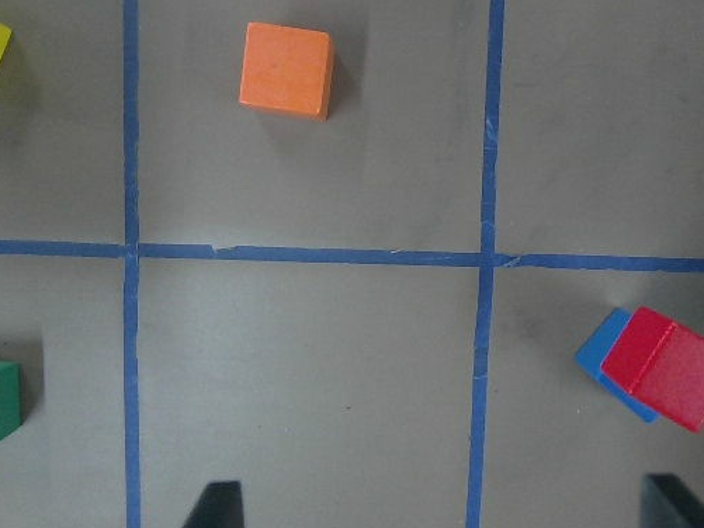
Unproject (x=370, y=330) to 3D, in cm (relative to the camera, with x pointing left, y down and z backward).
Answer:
(-1.3, 4.7, -46.2)

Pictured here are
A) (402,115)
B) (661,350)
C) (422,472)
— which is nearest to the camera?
(661,350)

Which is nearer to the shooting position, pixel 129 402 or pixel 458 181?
pixel 458 181

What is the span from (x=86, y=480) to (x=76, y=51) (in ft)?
0.990

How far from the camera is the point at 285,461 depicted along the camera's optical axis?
477mm

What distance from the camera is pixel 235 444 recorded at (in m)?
0.477

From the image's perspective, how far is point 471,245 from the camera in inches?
17.76

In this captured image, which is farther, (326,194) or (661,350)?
(326,194)

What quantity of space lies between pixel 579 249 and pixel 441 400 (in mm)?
145

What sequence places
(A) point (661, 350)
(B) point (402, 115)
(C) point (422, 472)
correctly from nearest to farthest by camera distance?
(A) point (661, 350) < (B) point (402, 115) < (C) point (422, 472)

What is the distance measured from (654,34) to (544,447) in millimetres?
298

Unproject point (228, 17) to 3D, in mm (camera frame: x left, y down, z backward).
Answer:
(82, -164, -438)

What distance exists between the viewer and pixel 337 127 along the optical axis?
17.50 inches

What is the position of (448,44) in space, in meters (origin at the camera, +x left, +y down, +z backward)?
(-0.065, -0.148, -0.434)

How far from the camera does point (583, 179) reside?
442 mm

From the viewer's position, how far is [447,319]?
0.459 metres

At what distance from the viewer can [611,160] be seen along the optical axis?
0.440 meters

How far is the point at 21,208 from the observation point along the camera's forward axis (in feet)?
1.510

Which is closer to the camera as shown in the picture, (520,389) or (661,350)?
(661,350)

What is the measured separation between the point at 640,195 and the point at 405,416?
0.742 ft

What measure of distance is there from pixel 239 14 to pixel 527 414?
0.341 metres

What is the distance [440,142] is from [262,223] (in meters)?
0.135

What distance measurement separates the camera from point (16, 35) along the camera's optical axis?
445mm
